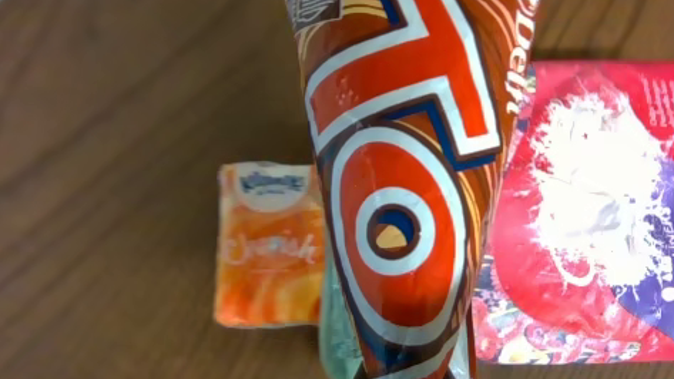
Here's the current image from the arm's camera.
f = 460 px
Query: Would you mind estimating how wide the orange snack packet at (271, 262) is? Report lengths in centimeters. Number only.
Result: 4.6
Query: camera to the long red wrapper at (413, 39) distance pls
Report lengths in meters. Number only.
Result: 0.069
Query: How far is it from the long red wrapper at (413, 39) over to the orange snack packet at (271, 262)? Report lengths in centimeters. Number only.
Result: 14.9
